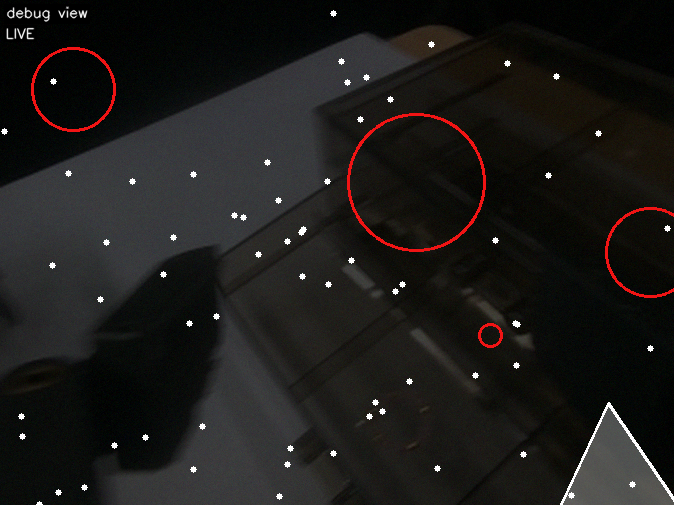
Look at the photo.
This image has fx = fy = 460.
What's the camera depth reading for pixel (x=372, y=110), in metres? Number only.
0.23
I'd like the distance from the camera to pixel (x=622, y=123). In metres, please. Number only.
0.23
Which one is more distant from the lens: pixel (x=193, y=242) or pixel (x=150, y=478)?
pixel (x=193, y=242)
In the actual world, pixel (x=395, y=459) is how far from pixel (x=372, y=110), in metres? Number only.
0.17
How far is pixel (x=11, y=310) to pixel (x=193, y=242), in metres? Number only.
0.13
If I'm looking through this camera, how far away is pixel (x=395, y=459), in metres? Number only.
0.21
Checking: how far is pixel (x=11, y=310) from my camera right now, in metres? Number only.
0.19
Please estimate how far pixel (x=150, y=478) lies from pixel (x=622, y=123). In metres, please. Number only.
0.29
